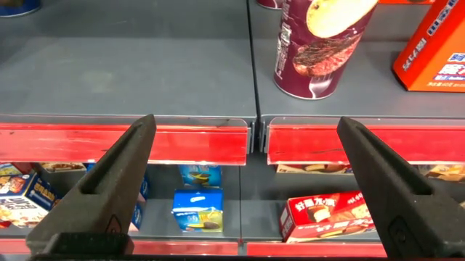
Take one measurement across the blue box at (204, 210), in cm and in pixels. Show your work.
Physical span: about 9.4 cm
Endpoints: (172, 210), (222, 210)
Apparent span = 222 - 172 = 50 px
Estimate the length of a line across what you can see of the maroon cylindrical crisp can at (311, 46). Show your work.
Physical span: about 6.3 cm
Endpoints: (277, 42), (353, 51)
Apparent span = sqrt((353 - 277)^2 + (51 - 42)^2) = 77 px
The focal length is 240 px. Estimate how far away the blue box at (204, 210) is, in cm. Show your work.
Depth = focal length * physical span / apparent span = 240 * 9.4 / 50 = 45.1 cm
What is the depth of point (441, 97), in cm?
22.9
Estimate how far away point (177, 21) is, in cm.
32.8
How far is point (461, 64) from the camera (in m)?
0.208
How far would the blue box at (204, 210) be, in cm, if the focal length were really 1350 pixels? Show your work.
Depth = focal length * physical span / apparent span = 1350 * 9.4 / 50 = 253.8 cm
